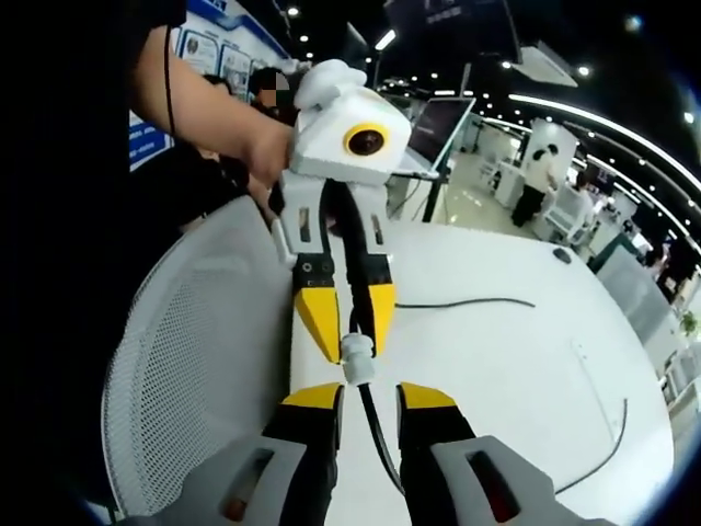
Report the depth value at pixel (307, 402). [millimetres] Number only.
81
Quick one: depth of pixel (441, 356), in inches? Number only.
12.5
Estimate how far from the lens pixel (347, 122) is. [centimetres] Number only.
11.3
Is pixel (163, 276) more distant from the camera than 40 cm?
No.
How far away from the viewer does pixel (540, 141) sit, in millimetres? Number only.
3270
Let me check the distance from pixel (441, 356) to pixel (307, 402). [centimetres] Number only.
28.5
